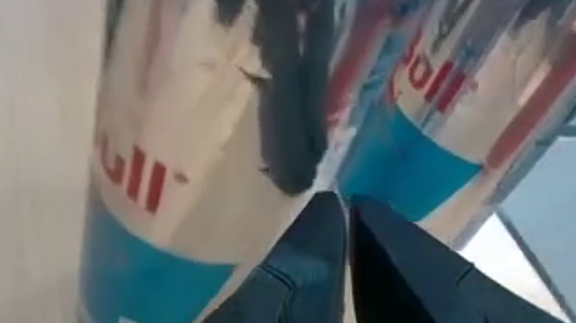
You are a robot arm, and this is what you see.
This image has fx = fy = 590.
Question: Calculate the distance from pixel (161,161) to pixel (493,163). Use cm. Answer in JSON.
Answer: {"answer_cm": 9.8}

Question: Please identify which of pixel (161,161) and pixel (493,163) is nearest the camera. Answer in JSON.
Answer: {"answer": "pixel (161,161)"}

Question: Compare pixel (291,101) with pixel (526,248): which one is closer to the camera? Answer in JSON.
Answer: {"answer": "pixel (291,101)"}

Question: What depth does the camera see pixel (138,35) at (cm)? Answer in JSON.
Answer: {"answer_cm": 10.1}

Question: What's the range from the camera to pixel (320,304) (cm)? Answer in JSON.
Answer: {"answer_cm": 6.7}

